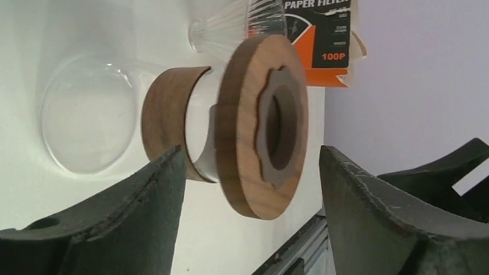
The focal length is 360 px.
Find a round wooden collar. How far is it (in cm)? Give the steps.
Position in the image: (263, 109)
Edges: (261, 37), (261, 218)
Size in pixels = 218 - 37 = 181 px
Real size ≈ 8.9 cm
Distance from the camera = focal length · real size / size in pixels = 360 · 8.9 / 181 = 17.7 cm
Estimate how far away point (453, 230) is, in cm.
6.2
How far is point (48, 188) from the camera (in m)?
0.230
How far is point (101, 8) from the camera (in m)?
0.264
